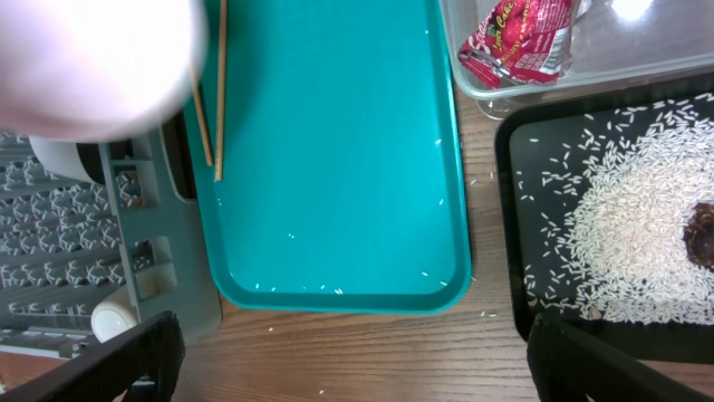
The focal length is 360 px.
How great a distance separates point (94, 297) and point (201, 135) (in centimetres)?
28.5

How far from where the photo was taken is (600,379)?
0.068 meters

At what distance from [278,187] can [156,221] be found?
0.458 ft

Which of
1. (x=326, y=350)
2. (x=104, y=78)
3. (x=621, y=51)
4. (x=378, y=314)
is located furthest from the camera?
(x=326, y=350)

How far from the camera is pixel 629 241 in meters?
0.272

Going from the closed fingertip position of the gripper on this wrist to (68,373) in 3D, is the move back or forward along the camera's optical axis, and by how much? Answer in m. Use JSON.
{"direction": "back", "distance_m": 0.033}

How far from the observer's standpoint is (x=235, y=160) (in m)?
0.415

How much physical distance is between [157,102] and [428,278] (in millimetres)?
281

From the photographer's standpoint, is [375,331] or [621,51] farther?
[375,331]

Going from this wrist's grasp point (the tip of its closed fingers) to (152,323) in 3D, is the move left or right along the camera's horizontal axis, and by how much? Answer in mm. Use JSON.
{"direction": "left", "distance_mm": 47}

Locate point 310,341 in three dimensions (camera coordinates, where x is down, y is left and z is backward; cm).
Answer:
(16.1, 4.9, -41.1)

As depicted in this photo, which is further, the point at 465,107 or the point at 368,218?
the point at 368,218

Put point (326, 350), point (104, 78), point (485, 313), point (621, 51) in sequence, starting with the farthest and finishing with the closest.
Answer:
point (326, 350) > point (485, 313) > point (104, 78) > point (621, 51)

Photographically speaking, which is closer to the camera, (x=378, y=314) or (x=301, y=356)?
(x=378, y=314)

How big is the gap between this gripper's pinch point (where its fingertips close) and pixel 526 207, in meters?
0.252

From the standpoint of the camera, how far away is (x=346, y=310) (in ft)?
1.205

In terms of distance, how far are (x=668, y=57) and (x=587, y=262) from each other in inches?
6.18

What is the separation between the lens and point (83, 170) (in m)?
0.358

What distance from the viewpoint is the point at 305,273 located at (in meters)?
0.397

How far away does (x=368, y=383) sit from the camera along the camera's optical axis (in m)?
0.388

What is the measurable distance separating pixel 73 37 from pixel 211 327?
0.337 m

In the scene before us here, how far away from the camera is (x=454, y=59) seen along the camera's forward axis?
0.211 metres

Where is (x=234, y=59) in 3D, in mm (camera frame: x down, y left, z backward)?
(-154, 131, -397)

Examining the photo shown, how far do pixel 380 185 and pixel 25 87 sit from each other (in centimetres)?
29.0

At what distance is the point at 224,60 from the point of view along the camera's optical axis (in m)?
0.399

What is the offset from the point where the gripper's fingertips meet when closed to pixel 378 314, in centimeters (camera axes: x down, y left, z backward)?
(8.3, -2.6, -27.6)

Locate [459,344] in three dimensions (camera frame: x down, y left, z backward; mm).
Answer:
(137, -100, -342)
